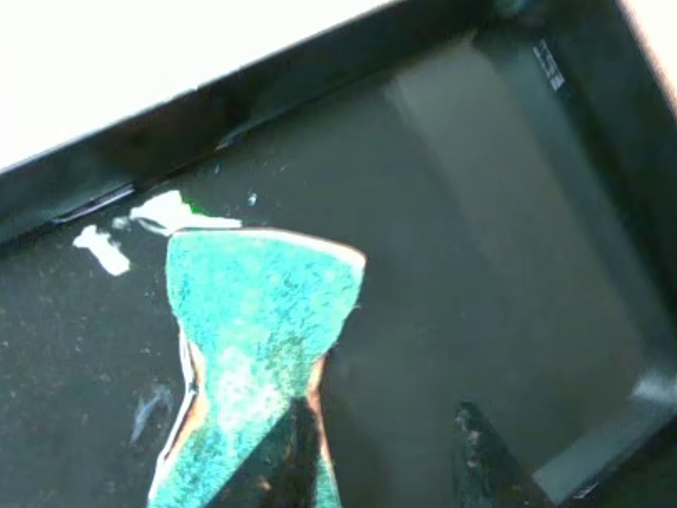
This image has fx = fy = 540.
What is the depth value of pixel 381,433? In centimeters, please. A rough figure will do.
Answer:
18 cm, roughly.
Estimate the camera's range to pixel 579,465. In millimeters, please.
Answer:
It's roughly 195 mm from the lens.
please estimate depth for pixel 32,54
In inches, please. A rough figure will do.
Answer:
7 in.
